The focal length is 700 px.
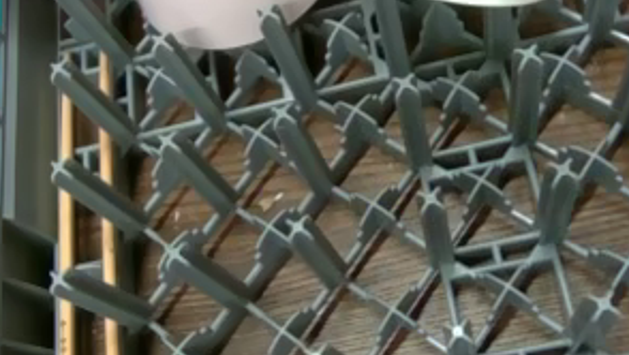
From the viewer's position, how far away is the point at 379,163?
1.247 ft

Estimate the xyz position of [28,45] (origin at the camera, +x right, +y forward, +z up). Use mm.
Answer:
(-165, 409, 76)

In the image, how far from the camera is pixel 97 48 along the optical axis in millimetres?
433

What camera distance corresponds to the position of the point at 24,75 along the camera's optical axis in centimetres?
39.6

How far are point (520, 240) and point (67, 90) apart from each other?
0.762 feet

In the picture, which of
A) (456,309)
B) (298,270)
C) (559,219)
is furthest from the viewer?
(298,270)

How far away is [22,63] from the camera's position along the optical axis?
1.299 feet

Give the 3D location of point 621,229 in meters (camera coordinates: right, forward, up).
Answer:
(0.150, 0.335, -0.026)

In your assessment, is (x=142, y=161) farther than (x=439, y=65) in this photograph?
Yes

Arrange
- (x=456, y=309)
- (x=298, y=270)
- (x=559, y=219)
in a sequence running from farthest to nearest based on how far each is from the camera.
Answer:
(x=298, y=270)
(x=456, y=309)
(x=559, y=219)

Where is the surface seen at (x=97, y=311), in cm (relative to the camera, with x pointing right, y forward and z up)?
(-10.0, 31.8, -6.2)

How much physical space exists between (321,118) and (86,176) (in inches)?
5.41

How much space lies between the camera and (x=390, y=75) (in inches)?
14.78

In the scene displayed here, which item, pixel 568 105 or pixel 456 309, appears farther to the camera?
pixel 568 105

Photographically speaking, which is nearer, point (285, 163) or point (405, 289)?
point (405, 289)

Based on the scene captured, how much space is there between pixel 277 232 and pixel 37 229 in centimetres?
13.3

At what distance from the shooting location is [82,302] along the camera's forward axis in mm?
304

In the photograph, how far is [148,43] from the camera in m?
0.43

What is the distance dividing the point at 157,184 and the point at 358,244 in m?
0.12

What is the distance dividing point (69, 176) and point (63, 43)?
157 mm

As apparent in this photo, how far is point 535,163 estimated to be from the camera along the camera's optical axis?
0.36m

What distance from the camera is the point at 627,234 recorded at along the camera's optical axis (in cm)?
33.4

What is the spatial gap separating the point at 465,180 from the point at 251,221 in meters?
0.11
